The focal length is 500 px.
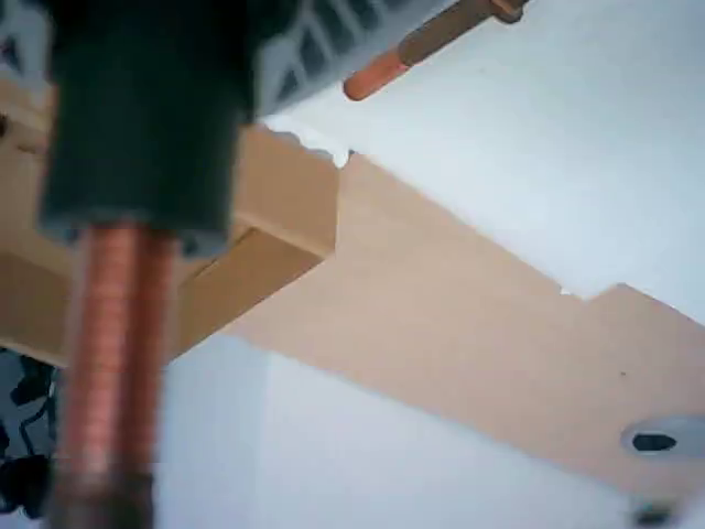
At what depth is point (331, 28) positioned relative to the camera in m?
0.079

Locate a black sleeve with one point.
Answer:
(143, 110)

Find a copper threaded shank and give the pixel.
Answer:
[110, 353]

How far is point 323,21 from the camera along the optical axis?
0.079m

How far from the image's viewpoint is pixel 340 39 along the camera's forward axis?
0.264ft
